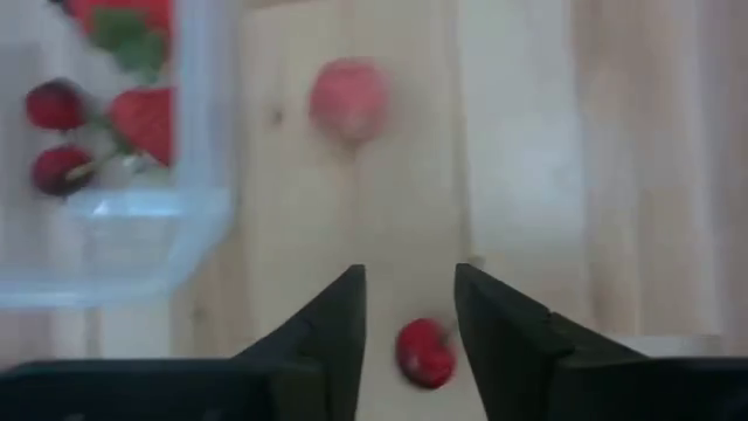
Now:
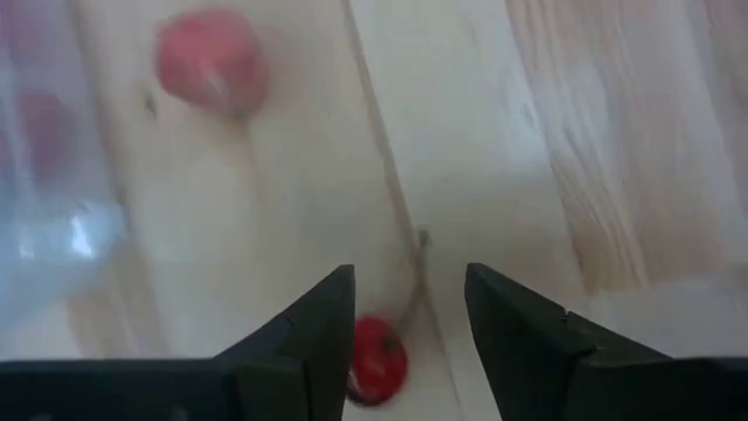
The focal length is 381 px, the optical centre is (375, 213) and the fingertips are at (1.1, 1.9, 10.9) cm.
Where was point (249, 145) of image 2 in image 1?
[355, 166]
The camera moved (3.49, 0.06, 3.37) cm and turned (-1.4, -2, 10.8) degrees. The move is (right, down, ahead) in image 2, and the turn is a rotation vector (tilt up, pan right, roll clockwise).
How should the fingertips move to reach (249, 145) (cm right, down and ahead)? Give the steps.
In image 1: (355, 166)
Lens distortion: small
Without the rotation = (355, 166) rotated by (1.4, 2, -10.8) degrees = (359, 160)
Shift in x = 359 - 249 = 110 px
Pixels from centre = 359 - 375 = -16 px
Depth = (focal length * move right - pixels from centre * move ahead) / shift = (381 * 3.49 - (-16) * 3.37) / 110 = (1329.69 - (-53.92)) / 110 = 1383.61 / 110 = 12.6 cm
Right of the camera = (x - centre x) * depth / focal length = (249 - 375) * 12.6 / 381 = -4.2 cm
Down from the camera = (y - centre y) * depth / focal length = (145 - 213) * 12.6 / 381 = -2.2 cm
Offset = (right, down, depth) - fingertips = (-4.2, -2.2, 12.6) - (1.1, 1.9, 10.9) = (-5.3, -4.1, 1.7) cm
Between the fingers? no
